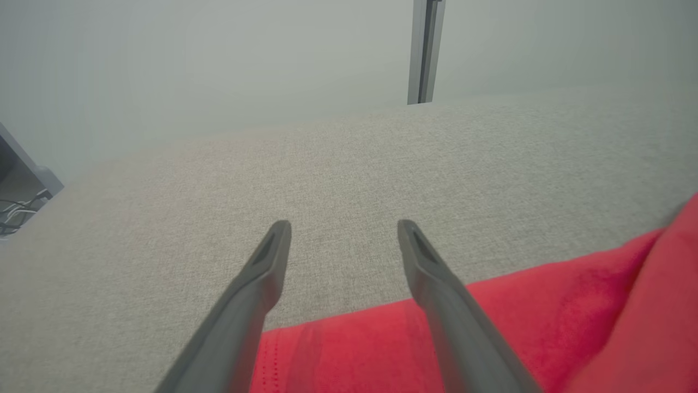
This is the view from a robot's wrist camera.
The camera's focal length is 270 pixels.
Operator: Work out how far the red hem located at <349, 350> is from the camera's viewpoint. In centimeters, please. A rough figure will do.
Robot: About 12 centimeters from the camera.
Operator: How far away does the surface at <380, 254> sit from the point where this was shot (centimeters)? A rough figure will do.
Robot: It's roughly 18 centimeters from the lens.
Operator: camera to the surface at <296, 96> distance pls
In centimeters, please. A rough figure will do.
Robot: The camera is 63 centimeters from the surface at <296, 96>.
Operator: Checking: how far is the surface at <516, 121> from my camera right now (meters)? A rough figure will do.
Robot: I'd estimate 0.30 meters.
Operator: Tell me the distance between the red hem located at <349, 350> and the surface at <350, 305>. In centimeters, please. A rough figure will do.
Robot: Roughly 3 centimeters in a straight line.
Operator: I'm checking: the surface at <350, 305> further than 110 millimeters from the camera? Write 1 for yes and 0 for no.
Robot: 1
